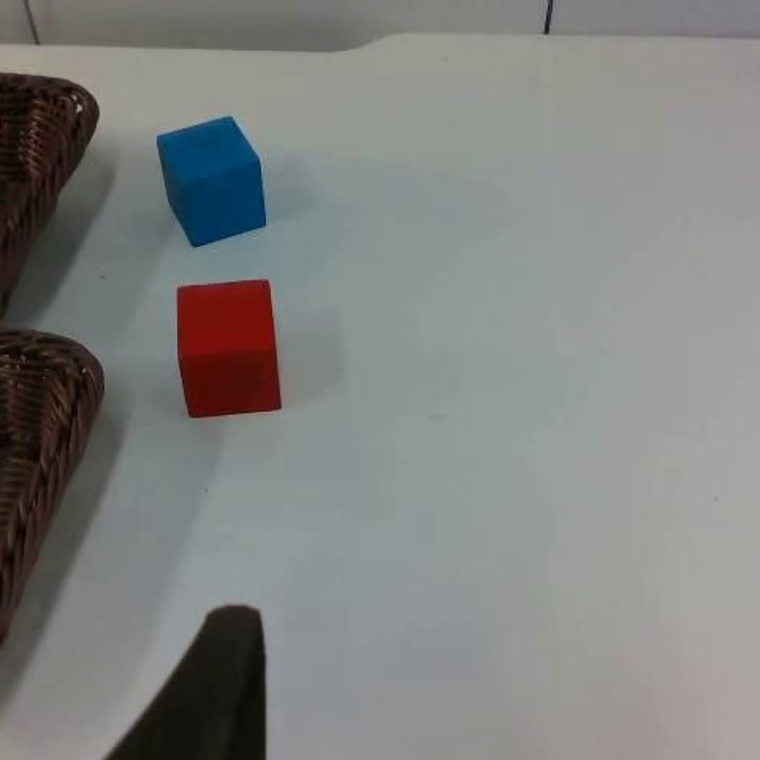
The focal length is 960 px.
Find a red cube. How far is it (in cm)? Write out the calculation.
Location: (227, 347)
Opposite edges: (221, 284), (232, 413)
Apparent span = sqrt((232 - 221)**2 + (413 - 284)**2) = 129 px
True span ~ 6.6 cm
Distance = focal length * true span / apparent span = 960 * 6.6 / 129 = 49.1 cm
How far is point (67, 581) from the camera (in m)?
0.438
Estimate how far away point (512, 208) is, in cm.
59.4
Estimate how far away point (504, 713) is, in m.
0.391
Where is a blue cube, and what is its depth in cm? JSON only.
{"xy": [211, 181], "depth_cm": 55.1}
